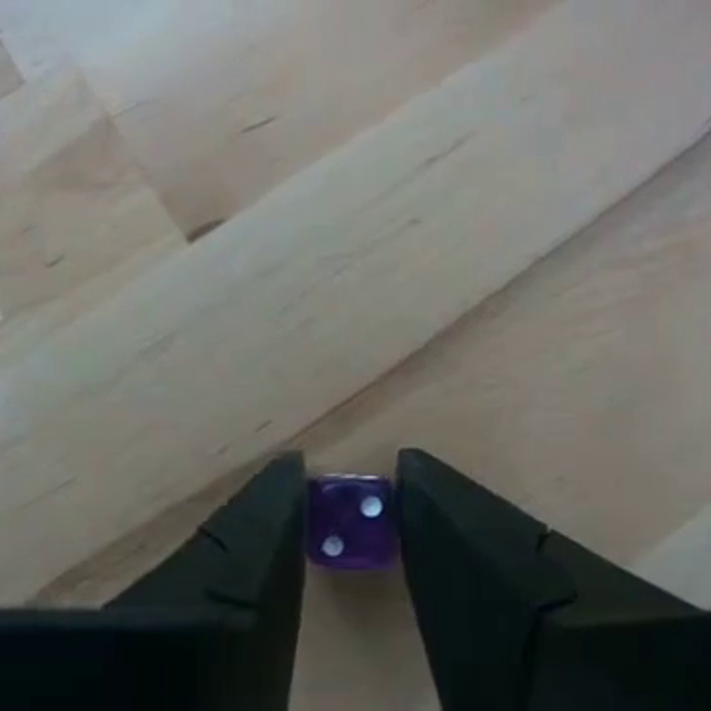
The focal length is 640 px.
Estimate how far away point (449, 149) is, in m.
0.11
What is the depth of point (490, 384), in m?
0.10
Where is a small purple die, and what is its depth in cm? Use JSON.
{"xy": [348, 532], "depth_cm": 9.8}
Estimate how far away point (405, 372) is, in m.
0.10
